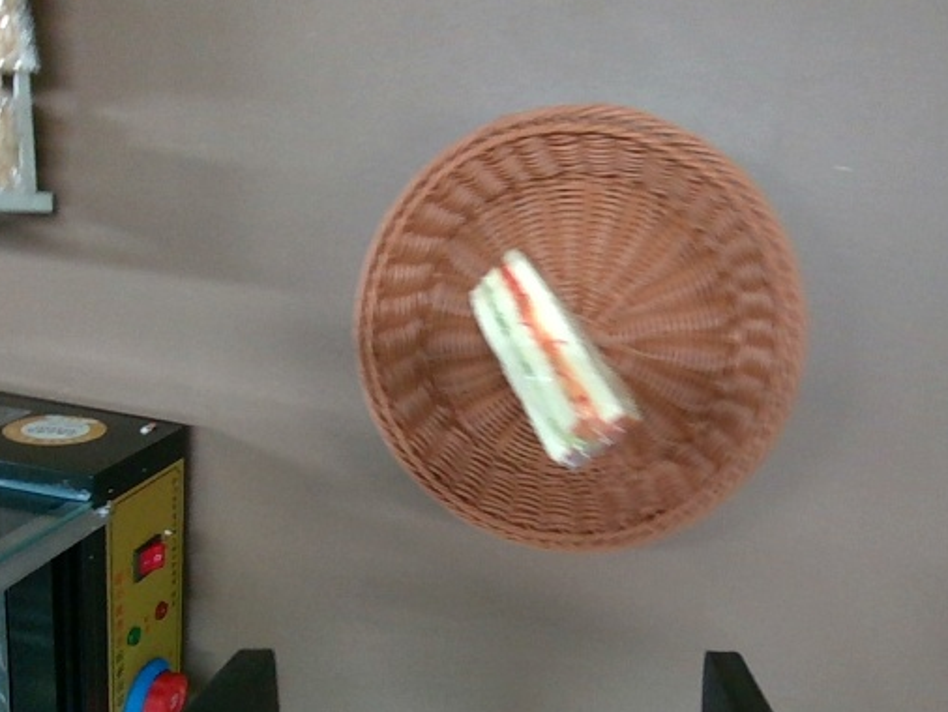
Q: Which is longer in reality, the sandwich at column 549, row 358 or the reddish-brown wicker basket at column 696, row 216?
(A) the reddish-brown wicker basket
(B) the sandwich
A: A
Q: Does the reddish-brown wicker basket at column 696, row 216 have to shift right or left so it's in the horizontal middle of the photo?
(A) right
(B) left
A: B
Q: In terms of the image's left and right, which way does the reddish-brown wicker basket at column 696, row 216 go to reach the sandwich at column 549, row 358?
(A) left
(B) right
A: A
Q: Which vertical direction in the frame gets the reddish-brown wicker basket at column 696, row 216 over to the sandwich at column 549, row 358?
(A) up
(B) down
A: B
